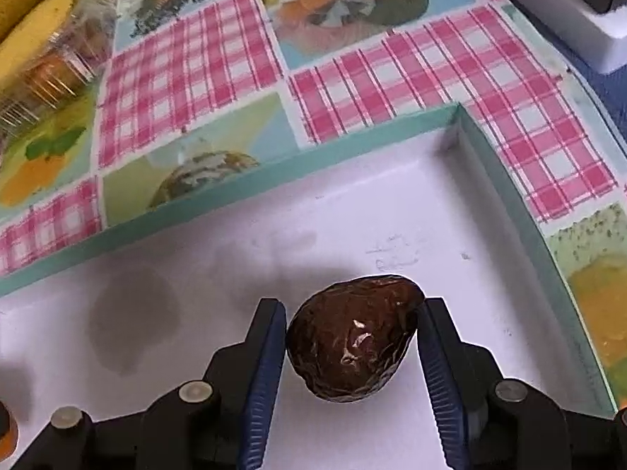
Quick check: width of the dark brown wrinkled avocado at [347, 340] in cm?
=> About 3.2 cm across.
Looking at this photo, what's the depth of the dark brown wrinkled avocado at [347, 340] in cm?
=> 11.0 cm.
